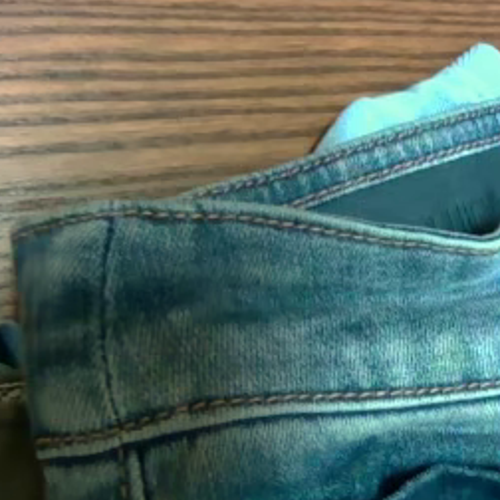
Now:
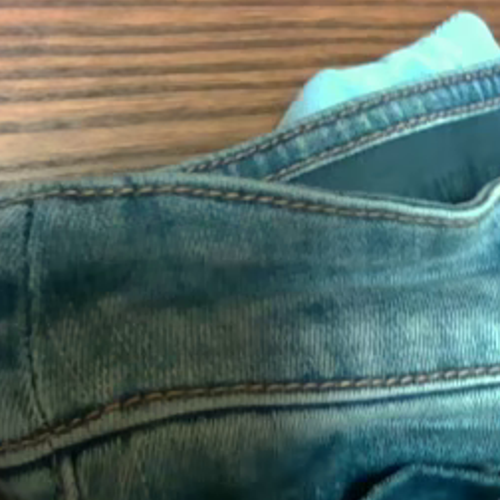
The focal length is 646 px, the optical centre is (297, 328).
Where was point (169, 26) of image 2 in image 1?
[215, 53]
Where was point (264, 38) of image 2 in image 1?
[301, 66]
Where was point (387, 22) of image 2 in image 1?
[413, 52]
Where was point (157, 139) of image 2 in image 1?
[203, 160]
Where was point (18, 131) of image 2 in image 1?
[77, 151]
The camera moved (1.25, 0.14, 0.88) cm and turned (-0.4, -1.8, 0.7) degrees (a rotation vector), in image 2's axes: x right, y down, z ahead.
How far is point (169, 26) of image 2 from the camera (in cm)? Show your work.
Same point in image 1: (215, 53)
Lens distortion: small
With the camera's turn undone = (215, 53) rotated by (0.4, 1.8, -0.7) degrees = (232, 50)
Shift in x = 232 - 169 = 63 px
Pixels from centre = 232 - 297 = -65 px
Depth = (focal length · move right - pixels from centre · move ahead) / shift = (646 · 1.25 - (-65) · 0.88) / 63 = (807.5 - (-57.2)) / 63 = 864.7 / 63 = 13.7 cm
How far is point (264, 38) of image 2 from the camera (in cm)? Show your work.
Same point in image 1: (301, 66)
Lens distortion: small
With the camera's turn undone = (301, 66) rotated by (0.4, 1.8, -0.7) degrees = (318, 60)
Shift in x = 318 - 264 = 54 px
Pixels from centre = 318 - 297 = 21 px
Depth = (focal length · move right - pixels from centre · move ahead) / shift = (646 · 1.25 - 21 · 0.88) / 54 = (807.5 - 18.48) / 54 = 789.02 / 54 = 14.6 cm
